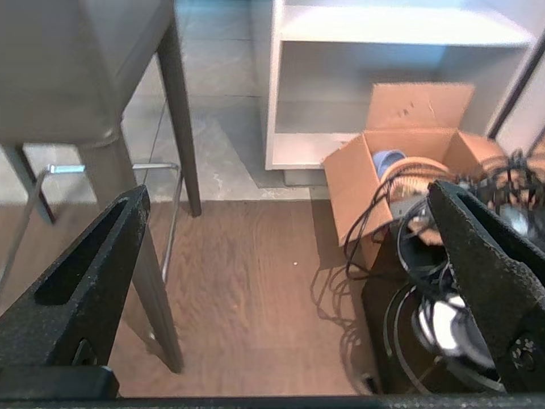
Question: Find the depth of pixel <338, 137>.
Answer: around 105.8 centimetres

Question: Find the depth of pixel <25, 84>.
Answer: around 28.6 centimetres

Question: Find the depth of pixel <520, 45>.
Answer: around 78.6 centimetres

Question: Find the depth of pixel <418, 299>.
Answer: around 53.8 centimetres

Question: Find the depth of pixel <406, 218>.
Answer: around 55.6 centimetres

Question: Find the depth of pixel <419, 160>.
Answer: around 85.9 centimetres

